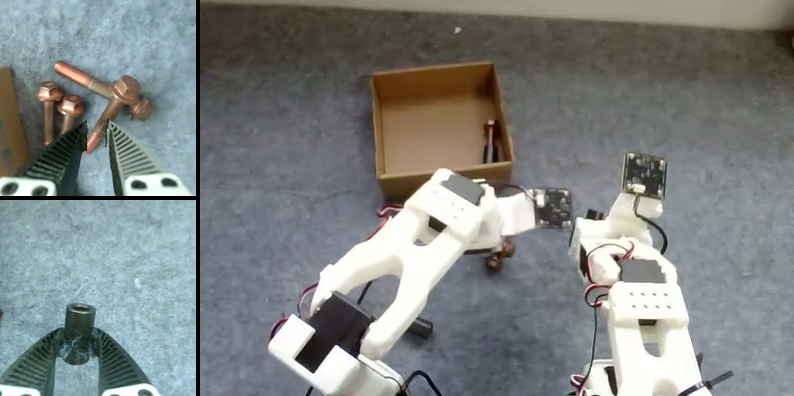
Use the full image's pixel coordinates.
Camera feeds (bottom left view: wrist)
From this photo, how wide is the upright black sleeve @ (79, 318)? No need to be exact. roughly 21 mm
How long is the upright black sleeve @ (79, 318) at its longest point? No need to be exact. Around 37 mm, longest side.
